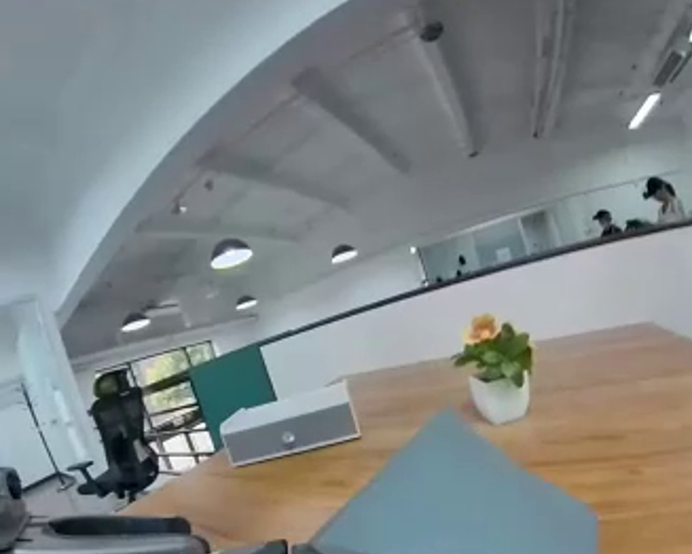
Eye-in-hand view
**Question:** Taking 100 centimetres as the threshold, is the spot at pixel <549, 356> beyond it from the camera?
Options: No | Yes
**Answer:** No

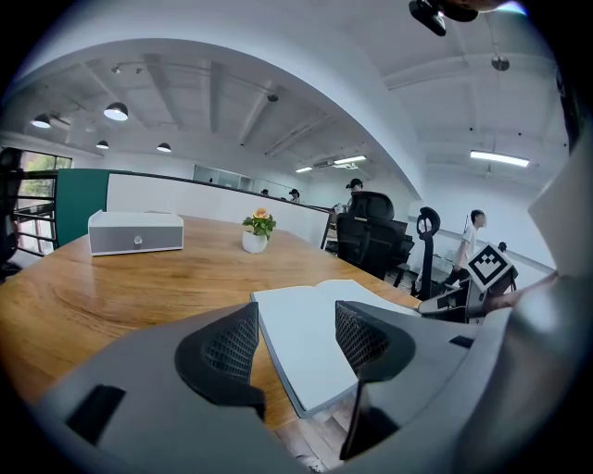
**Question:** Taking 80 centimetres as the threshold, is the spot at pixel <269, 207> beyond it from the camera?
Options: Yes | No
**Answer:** Yes

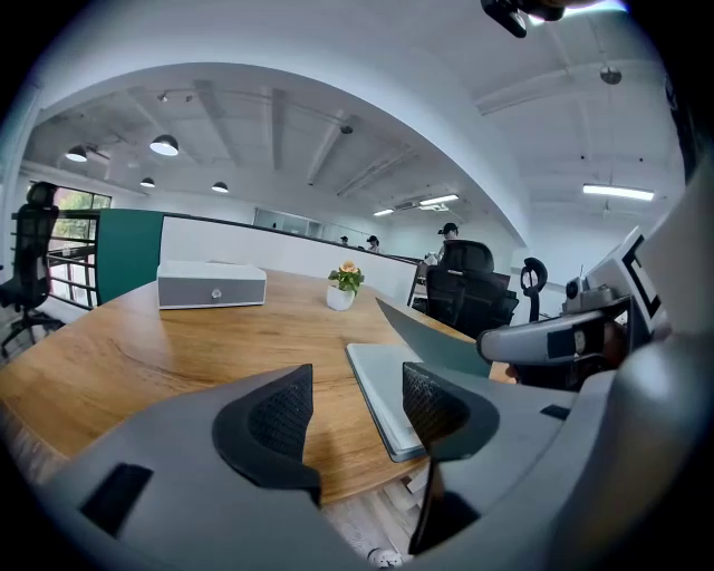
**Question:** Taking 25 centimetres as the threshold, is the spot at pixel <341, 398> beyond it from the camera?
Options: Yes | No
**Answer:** No

